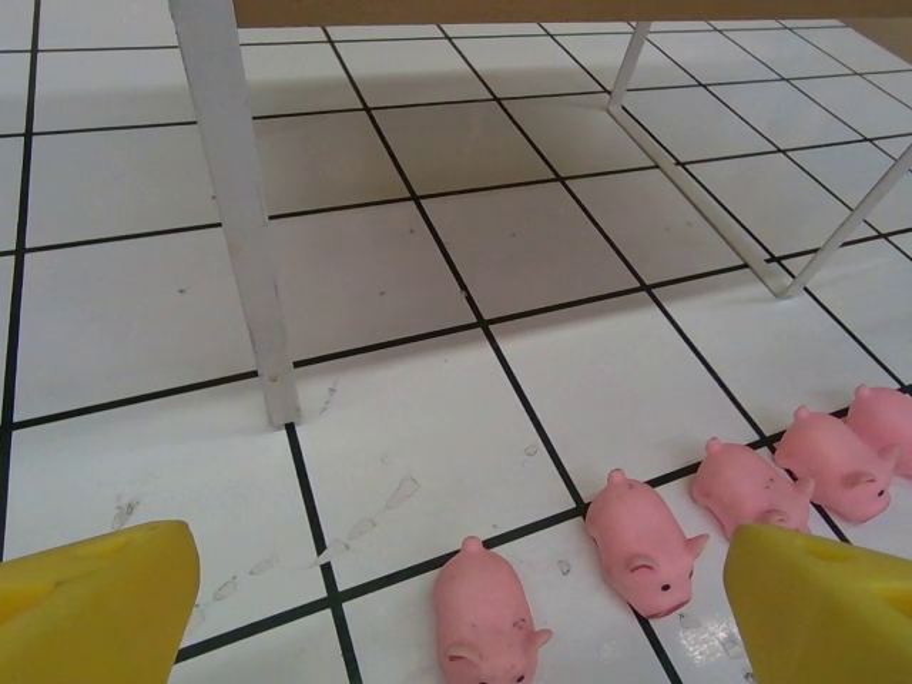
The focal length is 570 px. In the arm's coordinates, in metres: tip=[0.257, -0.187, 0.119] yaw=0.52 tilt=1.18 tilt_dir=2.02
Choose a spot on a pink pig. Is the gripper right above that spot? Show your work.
Pink pig: at (647, 555)
Going straight down, the gripper lands at: (404, 679)
Gap right in the image ≈ 0.078 m
Gap up in the image ≈ 0.035 m
Image right, in the arm's axes = (cos(yaw), sin(yaw)) = (cos(0.52), sin(0.52)) = (0.868, 0.497)
Image up, in the arm's axes = (-sin(yaw), cos(yaw)) = (-0.497, 0.868)
Move = gap right · image right + gap up · image up = 0.078 · (0.868, 0.497) + 0.035 · (-0.497, 0.868) = (0.050, 0.069) m
Target = tip + move = (0.257, -0.187) + (0.050, 0.069) = (0.307, -0.118) m
Distance to move = √(0.050² + 0.069²) = 0.085 m
Lined up (within 0.02 m)? 0.085 ≥ 0.02, so no
